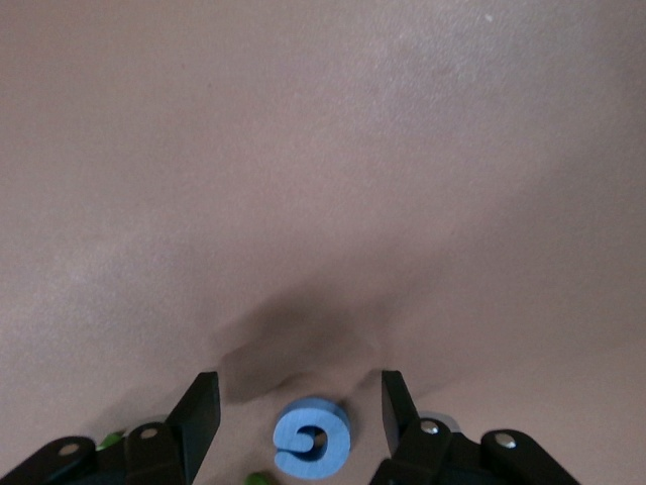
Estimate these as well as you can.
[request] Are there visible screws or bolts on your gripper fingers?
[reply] Yes, there are.
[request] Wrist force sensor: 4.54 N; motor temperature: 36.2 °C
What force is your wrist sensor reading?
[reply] 4.54 N
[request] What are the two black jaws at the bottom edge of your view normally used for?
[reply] They are used for gripping and holding objects.
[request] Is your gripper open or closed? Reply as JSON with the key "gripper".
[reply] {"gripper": "open"}
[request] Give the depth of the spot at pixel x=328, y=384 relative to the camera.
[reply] 16.1 centimetres
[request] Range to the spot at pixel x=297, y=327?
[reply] 15.7 centimetres
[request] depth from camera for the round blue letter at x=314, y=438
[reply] 15.9 centimetres
